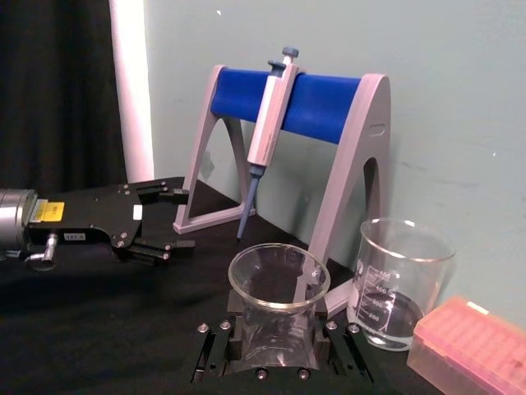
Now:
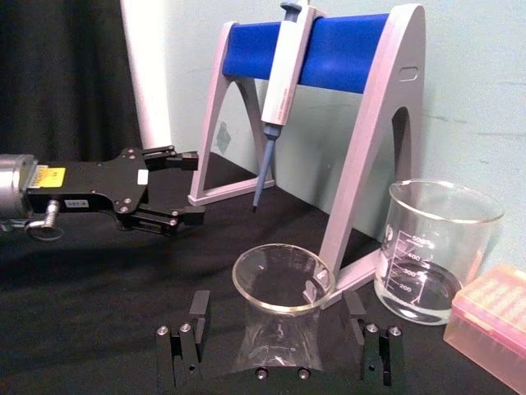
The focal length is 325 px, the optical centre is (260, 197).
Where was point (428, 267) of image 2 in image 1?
[394, 296]
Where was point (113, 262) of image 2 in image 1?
[101, 289]
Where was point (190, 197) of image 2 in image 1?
[175, 224]
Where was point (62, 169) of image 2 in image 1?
[62, 204]
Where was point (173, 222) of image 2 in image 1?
[165, 256]
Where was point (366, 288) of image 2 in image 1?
[340, 316]
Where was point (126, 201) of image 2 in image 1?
[123, 235]
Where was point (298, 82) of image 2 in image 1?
[281, 128]
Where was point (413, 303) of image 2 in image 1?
[381, 330]
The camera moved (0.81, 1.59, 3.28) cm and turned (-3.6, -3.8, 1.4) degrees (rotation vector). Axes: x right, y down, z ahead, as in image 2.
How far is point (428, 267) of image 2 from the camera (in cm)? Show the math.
Same point in image 1: (394, 296)
Lens distortion: small
Corrected for the turn = (394, 296) rotated by (3.6, 3.8, -1.4) degrees = (420, 273)
Disparity in x = 420 - 428 = -8 px, too small to triangulate
Depth by eye ≈ 28.5 cm
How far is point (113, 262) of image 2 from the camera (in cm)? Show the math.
Same point in image 1: (101, 289)
Lens distortion: small
Corrected for the turn = (101, 289) rotated by (3.6, 3.8, -1.4) degrees = (131, 268)
Disparity in x = 131 - 113 = 18 px
Pixels from centre = 131 - 260 = -129 px
Depth = (focal length × move right - pixels from centre × move ahead) / disparity = (325 × 0.81 - (-129) × 3.28) / 18 = (263.25 - (-423.12)) / 18 = 686.37 / 18 = 38.1 cm
